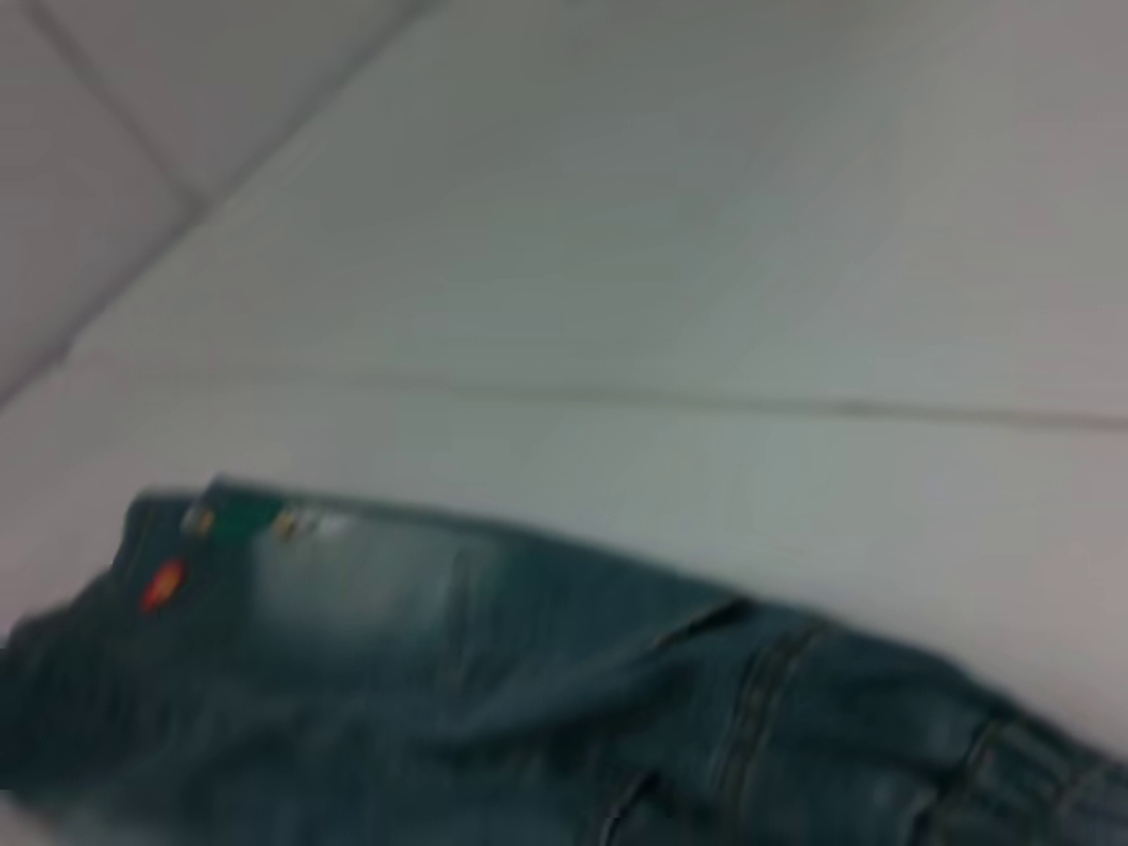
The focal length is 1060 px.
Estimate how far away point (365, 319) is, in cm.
69.5
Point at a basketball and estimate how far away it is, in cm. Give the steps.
Position in the image: (164, 584)
Opposite edges: (147, 610), (181, 559)
Span in the image = √((181 - 147)² + (610 - 559)²) = 61 px
True span ≈ 3.0 cm
Distance = focal length · true span / span in the image = 1060 · 3.0 / 61 = 52.1 cm
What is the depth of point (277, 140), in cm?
101.2
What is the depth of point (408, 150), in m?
0.876
